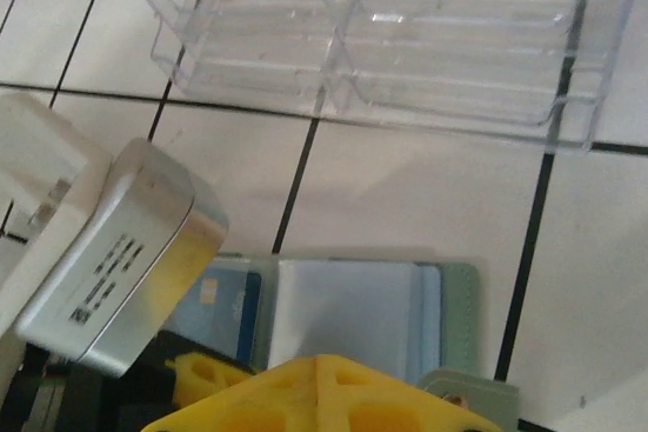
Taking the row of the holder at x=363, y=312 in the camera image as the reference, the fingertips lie below it.
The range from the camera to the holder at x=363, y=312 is 0.174m.
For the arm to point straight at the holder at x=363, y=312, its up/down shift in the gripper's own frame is 0.039m down.
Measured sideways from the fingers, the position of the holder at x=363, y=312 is 0.020m right.
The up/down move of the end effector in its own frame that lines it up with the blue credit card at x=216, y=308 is 0.056m down.
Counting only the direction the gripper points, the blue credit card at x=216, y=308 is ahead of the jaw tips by 0.095m.
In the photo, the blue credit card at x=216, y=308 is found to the left of the gripper.
